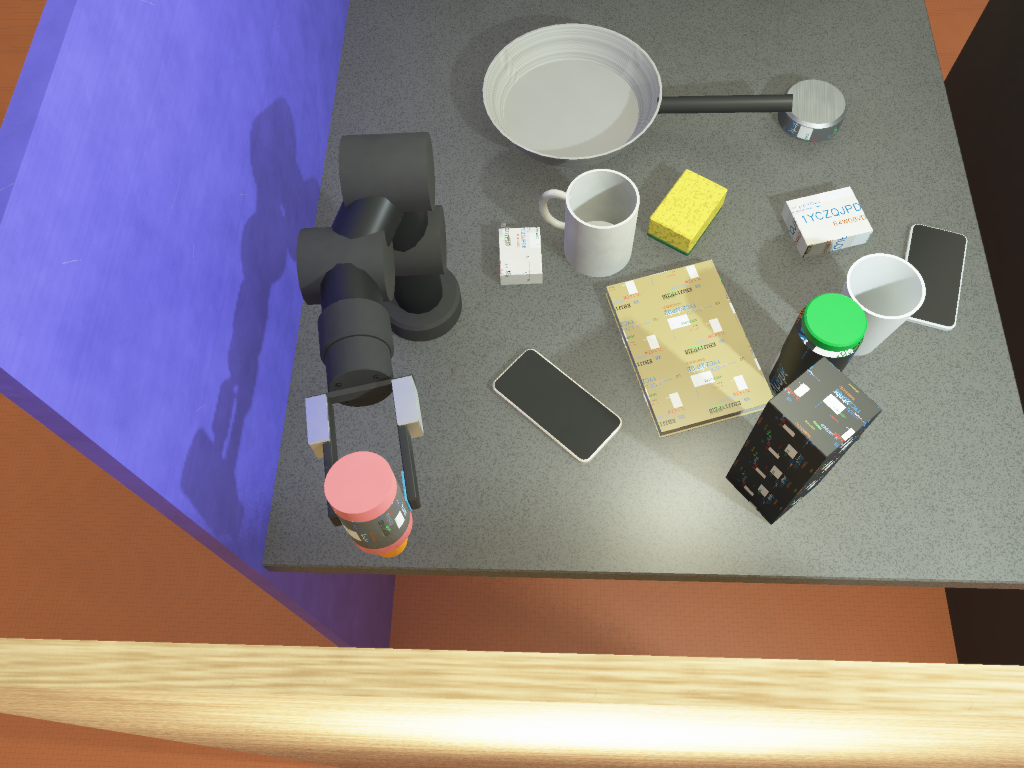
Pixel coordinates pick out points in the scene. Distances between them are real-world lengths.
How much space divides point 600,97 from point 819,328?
512 mm

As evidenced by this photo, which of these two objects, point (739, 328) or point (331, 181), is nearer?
point (739, 328)

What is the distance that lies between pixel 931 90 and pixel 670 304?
0.519 m

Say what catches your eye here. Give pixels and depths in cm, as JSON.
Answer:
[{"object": "box", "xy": [520, 256], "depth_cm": 108.3}, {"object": "bottle", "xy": [369, 503], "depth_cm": 64.8}]

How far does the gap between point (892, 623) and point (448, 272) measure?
47.89 inches

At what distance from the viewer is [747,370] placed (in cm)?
101.2

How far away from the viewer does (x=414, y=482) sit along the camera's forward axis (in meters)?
0.707

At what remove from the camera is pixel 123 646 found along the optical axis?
386 mm

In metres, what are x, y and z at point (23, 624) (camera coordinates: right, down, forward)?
(-0.991, 0.488, 1.774)

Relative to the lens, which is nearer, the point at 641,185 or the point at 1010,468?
the point at 1010,468

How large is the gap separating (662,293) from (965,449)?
1.255 feet

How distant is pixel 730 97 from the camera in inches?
44.62

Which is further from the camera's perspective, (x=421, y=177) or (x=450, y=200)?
(x=450, y=200)

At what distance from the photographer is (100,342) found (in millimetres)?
602

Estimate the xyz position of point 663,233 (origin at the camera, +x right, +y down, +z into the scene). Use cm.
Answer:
(18.9, -18.8, 109.3)

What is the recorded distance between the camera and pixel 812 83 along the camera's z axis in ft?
3.849

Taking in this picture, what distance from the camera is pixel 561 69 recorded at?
1.240 m

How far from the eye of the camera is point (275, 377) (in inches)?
38.91
